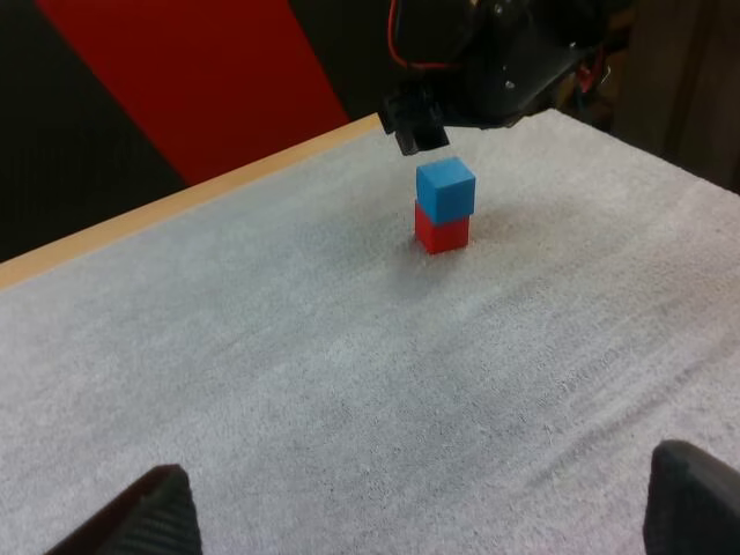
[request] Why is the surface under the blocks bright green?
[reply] It isn't green; the surface under the blocks is a pale grey or whitish colour.
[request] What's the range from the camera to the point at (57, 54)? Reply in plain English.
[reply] Roughly 0.885 meters.
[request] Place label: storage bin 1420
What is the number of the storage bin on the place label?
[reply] 1420
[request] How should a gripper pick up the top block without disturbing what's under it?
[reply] Grip it gently by two opposite sides and lift it straight up.
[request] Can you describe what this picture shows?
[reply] A blue cube sits on top of a red cube on a pale, slightly wrinkled surface, with a black robot gripper just behind them and dark finger tips at the bottom corners.
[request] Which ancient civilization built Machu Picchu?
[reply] The Inca
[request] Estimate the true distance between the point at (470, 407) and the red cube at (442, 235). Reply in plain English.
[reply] Around 0.184 meters, point to point.
